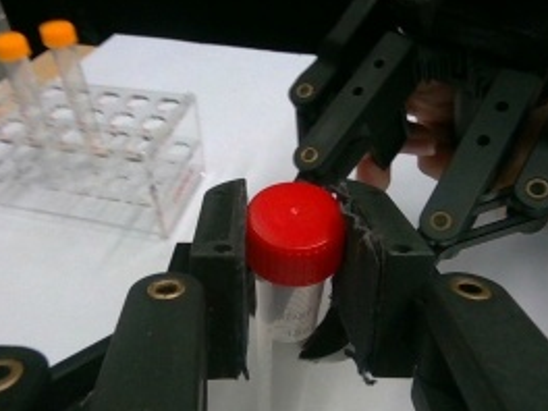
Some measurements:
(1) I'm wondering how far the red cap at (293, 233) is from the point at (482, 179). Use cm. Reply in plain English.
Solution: Going straight from the point at (482, 179) to the red cap at (293, 233) covers 5.6 cm.
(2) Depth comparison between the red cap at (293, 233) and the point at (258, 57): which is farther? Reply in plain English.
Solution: Between the red cap at (293, 233) and the point at (258, 57), the greater distance from the camera belongs to the point at (258, 57).
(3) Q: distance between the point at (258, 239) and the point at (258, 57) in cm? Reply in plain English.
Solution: The real-world distance between the point at (258, 239) and the point at (258, 57) is approximately 47.8 cm.
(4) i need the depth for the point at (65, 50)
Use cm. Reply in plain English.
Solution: The camera is separated from the point at (65, 50) by 29.9 cm.
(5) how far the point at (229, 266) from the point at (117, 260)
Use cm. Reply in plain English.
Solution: Taking depth into account, the point at (229, 266) and the point at (117, 260) are 25.0 cm apart.
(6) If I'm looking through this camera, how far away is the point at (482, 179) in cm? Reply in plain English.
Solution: The point at (482, 179) is at a depth of 11.2 cm.
